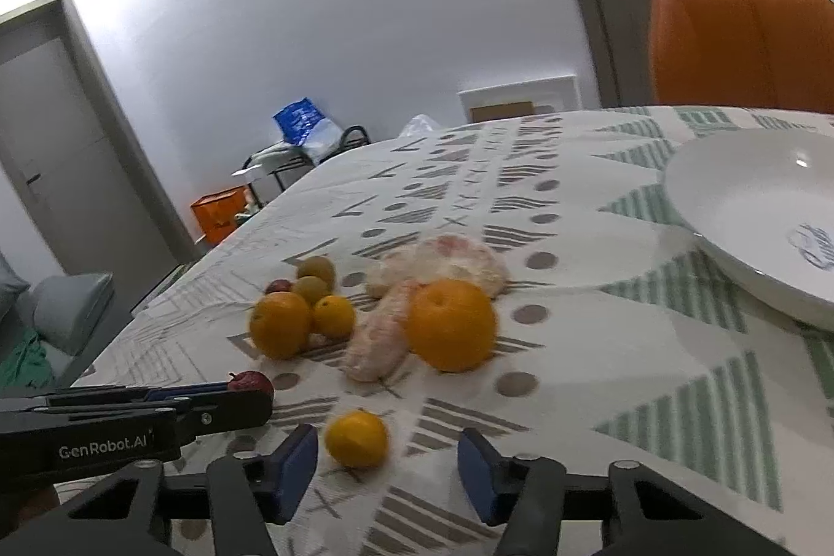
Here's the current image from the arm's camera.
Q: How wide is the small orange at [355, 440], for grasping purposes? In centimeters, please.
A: ~2.6 cm
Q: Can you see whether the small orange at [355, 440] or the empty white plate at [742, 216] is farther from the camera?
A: the empty white plate
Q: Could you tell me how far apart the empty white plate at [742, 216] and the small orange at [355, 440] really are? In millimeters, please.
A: ~254 mm
